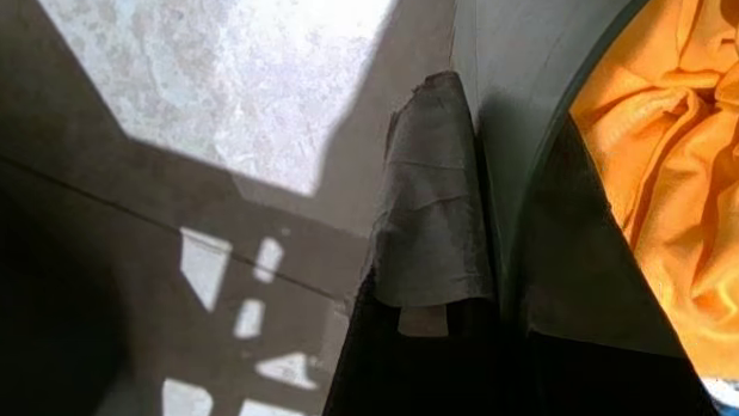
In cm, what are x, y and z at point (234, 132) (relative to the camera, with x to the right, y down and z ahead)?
(-7.9, -4.5, 45.4)

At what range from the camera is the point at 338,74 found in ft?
1.406

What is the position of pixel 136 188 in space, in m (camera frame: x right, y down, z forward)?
(-0.142, -0.013, 0.480)

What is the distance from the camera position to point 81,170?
1.568 ft

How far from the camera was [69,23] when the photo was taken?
0.430m

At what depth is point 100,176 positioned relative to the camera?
479mm

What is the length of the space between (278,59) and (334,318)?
0.183m

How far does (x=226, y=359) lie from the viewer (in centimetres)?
54.3

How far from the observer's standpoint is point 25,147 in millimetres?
474

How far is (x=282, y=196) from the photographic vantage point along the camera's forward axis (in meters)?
0.473

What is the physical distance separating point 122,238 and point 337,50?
191mm

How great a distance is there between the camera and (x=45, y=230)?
0.505 metres

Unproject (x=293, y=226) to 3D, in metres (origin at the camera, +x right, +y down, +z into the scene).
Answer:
(-0.047, 0.010, 0.483)

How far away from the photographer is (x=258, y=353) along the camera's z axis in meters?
0.537
